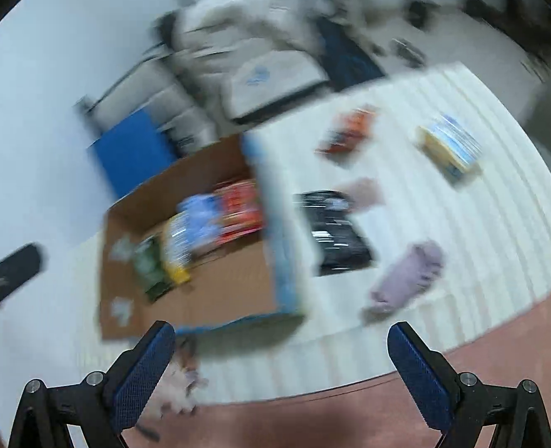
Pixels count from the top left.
Tell me which of the spot at 325,170 and the spot at 442,370 sits nearer to the lens. spot at 442,370
Distance of the spot at 455,343 from the lens (centimetres)? Digits only. 24.7
how far away is the spot at 265,357 from the spot at 455,343
I need it in centimetres. Digits only. 27.3
Find the depth of the spot at 67,305. I need it in centimetres. Digits only. 54.5
How far does the spot at 265,357 lie from the point of view of this shot (centimetres)? Digits only. 33.6
